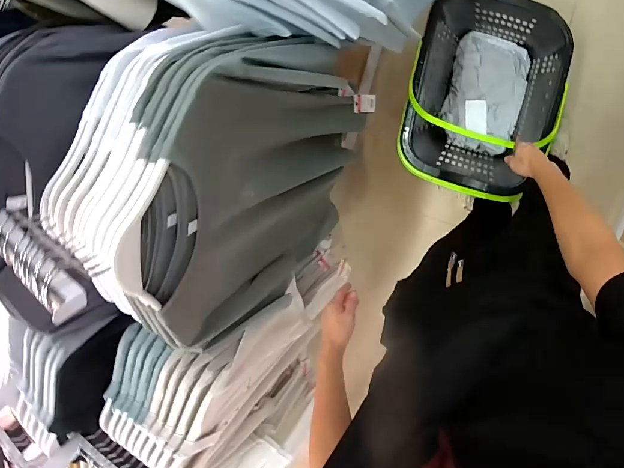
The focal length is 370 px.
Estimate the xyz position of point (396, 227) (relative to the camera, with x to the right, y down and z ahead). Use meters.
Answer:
(0.354, -0.026, 1.521)

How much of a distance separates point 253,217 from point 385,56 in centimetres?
103.0

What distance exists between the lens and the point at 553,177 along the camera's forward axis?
0.493 meters

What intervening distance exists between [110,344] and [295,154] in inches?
20.32

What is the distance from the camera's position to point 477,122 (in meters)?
1.116

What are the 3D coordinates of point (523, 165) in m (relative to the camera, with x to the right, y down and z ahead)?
(0.379, -0.129, 0.583)

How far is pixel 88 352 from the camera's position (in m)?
0.587

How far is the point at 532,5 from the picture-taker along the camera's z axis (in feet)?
2.208

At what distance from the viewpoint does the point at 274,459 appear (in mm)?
965

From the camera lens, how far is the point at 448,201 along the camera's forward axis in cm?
137.0

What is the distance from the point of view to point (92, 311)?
56.5 centimetres

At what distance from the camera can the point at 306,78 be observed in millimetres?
515

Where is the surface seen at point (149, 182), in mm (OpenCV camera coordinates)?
(-177, -55, 369)

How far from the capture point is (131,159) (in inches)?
14.77
